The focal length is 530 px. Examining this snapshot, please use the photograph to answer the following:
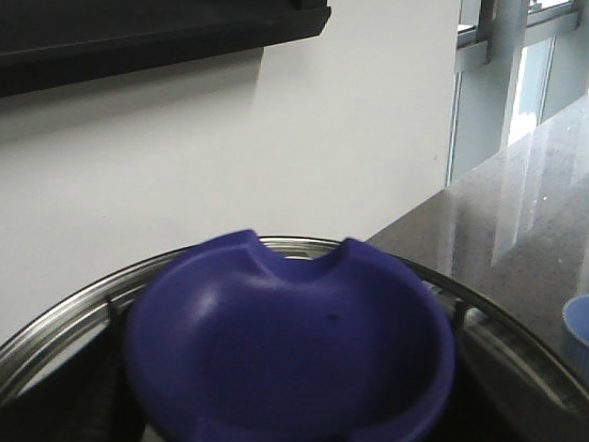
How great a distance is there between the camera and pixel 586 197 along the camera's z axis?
817 millimetres

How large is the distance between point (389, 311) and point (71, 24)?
0.856 ft

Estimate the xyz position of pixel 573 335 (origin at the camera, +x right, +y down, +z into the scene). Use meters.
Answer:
(0.205, 0.084, 0.401)

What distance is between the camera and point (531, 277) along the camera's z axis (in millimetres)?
647

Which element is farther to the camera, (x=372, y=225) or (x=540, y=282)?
(x=372, y=225)

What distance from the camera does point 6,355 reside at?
5.85 inches

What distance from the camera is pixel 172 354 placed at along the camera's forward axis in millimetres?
97

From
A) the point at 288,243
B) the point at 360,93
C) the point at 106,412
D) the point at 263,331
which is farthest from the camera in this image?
the point at 360,93

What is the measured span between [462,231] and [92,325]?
0.65 meters

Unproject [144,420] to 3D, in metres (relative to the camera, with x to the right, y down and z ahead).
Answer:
(-0.030, 0.039, 0.108)

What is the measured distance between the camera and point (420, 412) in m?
0.09

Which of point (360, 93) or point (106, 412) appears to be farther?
point (360, 93)

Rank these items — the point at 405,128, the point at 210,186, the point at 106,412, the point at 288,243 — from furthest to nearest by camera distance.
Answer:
the point at 405,128 > the point at 210,186 > the point at 288,243 > the point at 106,412

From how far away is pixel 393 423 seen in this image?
83 mm

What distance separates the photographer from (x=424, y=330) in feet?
0.34

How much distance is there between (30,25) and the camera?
0.27 meters

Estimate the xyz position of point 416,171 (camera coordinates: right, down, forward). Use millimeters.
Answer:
(178, -72, 770)

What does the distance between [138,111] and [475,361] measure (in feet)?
1.17

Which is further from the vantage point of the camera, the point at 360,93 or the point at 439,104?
the point at 439,104

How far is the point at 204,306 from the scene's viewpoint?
0.11m

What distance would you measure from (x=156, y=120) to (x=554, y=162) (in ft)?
2.53

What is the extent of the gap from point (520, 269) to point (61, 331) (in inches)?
24.13
